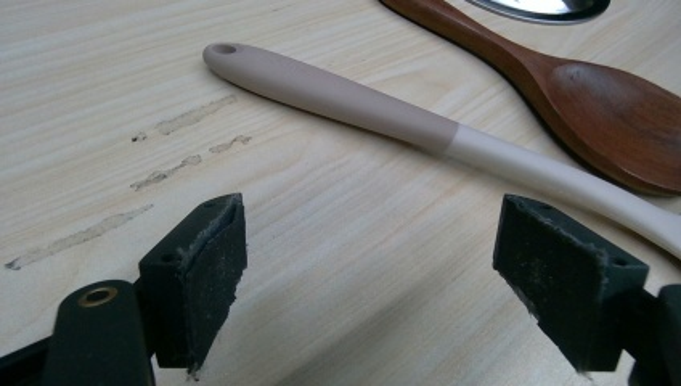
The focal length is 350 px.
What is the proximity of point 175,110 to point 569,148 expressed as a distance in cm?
19.4

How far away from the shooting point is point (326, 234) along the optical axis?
0.137m

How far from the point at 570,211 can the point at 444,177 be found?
5.8cm

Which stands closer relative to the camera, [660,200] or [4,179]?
[4,179]

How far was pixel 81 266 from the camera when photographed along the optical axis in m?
0.120

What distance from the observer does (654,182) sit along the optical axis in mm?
156

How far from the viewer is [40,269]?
119 mm

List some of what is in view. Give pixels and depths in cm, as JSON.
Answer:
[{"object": "pale ladle", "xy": [402, 121], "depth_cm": 15.5}]

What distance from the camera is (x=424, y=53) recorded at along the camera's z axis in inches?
8.09

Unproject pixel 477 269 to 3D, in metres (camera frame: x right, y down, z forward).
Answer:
(0.053, 0.030, 0.135)

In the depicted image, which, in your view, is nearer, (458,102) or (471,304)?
(471,304)

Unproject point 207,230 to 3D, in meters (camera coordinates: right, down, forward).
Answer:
(-0.029, 0.008, 0.075)

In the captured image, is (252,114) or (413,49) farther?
(413,49)

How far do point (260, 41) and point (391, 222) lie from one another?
130 mm

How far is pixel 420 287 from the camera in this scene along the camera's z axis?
129 mm

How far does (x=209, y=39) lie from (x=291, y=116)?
74mm

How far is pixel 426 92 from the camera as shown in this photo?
7.37 inches

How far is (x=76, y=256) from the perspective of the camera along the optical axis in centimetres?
12.2
